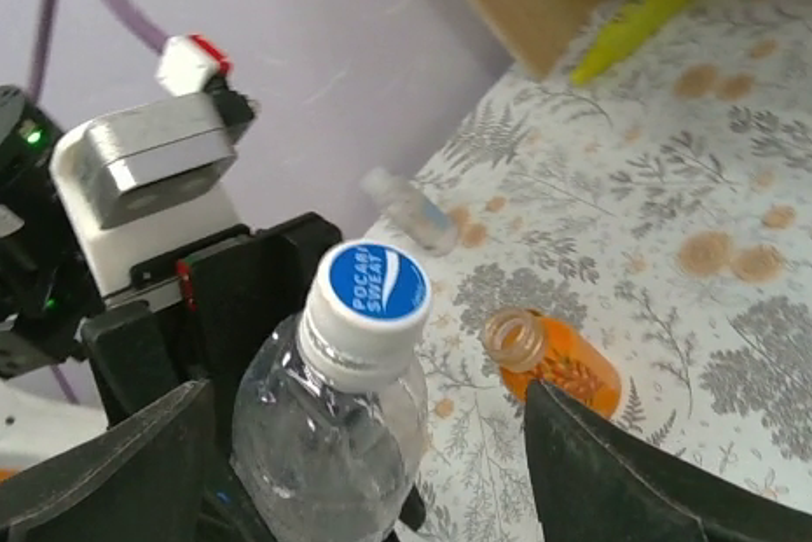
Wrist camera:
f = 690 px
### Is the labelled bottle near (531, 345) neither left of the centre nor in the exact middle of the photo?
yes

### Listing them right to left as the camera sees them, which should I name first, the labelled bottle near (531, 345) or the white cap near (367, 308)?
the labelled bottle

